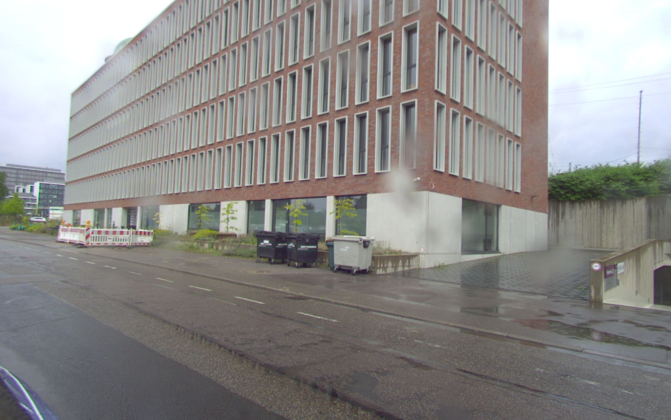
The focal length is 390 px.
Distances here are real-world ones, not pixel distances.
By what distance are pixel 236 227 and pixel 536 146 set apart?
20909mm

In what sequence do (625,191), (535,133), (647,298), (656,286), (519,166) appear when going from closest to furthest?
(647,298)
(656,286)
(519,166)
(535,133)
(625,191)

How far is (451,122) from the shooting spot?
17584 millimetres

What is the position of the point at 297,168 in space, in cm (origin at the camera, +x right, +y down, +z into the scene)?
(-212, -226, 2196)

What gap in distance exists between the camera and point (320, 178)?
20.8m

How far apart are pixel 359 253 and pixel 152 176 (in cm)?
3016

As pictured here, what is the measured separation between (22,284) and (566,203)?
37155 millimetres

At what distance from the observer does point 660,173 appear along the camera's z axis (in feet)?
106

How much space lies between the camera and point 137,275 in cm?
1266

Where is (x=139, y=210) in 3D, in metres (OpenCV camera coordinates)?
(-19.51, 0.06, 38.68)

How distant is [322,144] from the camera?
21.0m

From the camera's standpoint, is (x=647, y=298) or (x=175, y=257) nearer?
(x=647, y=298)

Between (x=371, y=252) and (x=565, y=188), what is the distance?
28129 mm

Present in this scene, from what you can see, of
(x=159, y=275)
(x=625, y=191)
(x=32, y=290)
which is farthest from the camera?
(x=625, y=191)

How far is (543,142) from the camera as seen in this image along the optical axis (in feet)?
89.9

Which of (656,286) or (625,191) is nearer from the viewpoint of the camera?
(656,286)

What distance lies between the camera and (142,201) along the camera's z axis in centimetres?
3853

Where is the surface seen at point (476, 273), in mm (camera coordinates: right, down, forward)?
(5856, 2567, 16101)

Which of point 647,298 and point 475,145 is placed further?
point 475,145

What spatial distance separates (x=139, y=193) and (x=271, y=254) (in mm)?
28824

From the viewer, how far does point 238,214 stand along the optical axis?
25956 millimetres

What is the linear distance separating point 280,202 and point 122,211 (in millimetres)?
27966

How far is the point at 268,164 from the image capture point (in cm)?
2402
